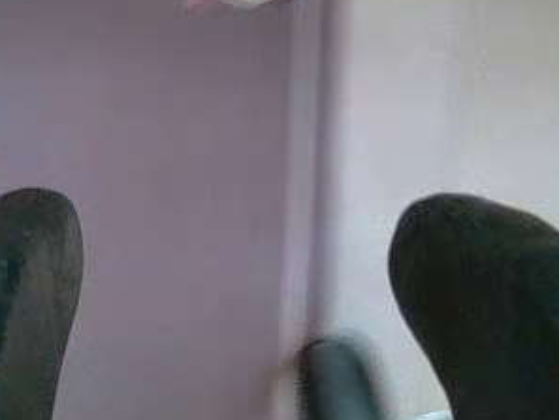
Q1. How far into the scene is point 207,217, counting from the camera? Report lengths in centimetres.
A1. 64.8 cm

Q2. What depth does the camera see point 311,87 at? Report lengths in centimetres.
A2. 64.8 cm

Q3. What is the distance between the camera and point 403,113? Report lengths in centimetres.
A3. 65.4 cm

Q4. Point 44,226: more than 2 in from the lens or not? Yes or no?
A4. yes

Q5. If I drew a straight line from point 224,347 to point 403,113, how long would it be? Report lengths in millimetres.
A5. 247 mm

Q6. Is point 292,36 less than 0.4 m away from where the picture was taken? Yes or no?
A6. no

